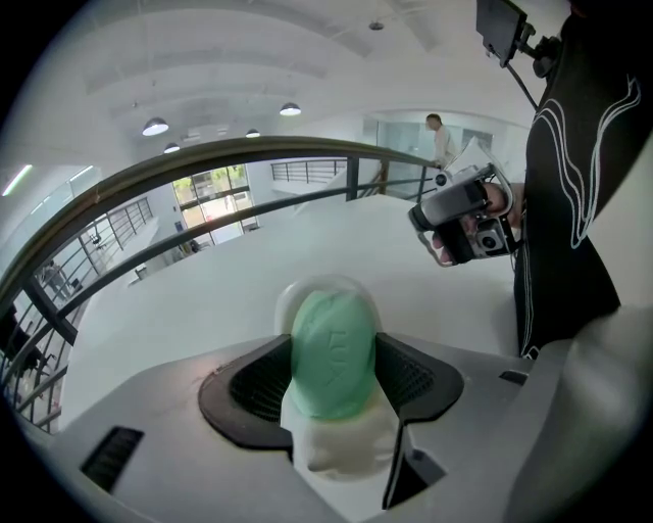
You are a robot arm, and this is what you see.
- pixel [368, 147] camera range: 70.8 centimetres.
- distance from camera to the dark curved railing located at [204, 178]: 496.9 centimetres.
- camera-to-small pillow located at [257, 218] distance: Small pillow not found.
